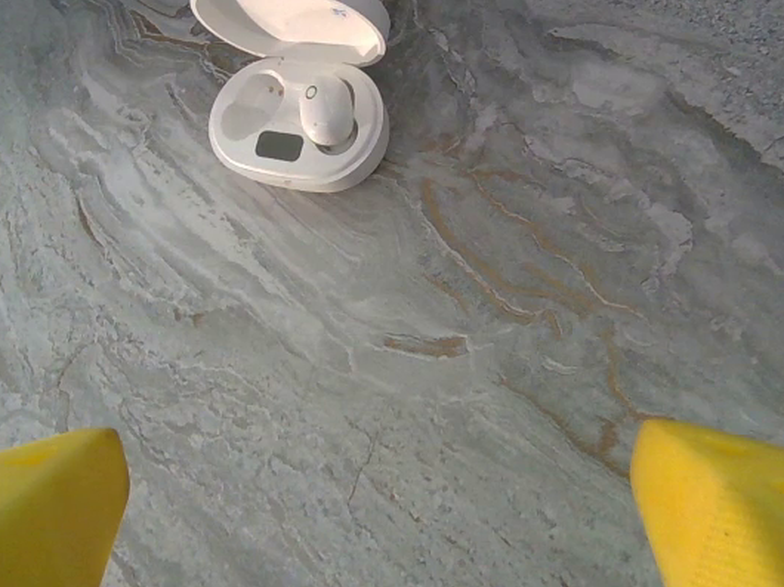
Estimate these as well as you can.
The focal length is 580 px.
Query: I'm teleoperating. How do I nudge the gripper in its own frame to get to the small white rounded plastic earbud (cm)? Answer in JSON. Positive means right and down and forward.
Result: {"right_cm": -1.4, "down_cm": -3.4, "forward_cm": 9.7}
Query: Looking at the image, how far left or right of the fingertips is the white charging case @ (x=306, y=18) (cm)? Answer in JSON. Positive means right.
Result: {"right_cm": -2.0}
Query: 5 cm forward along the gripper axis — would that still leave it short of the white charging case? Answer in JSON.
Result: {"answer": true}
